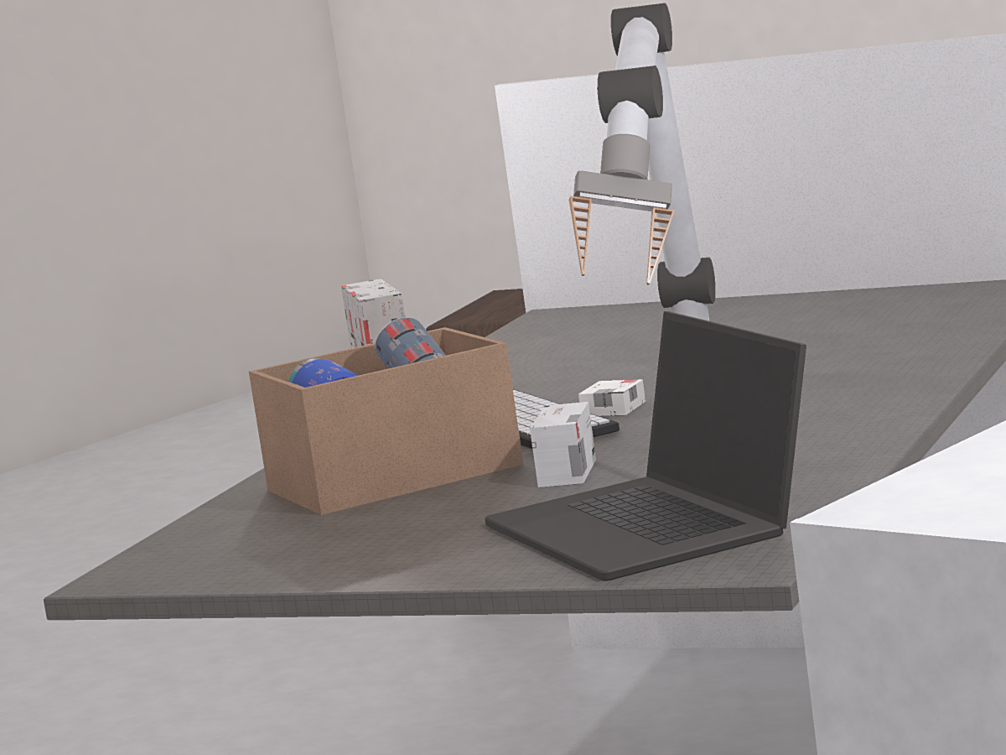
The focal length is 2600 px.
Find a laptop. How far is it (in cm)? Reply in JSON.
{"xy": [692, 460], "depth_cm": 322.9}
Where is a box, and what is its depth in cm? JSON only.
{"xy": [562, 445], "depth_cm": 339.0}
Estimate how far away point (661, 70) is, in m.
3.734
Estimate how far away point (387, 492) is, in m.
3.465
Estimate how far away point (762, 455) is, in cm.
306.9
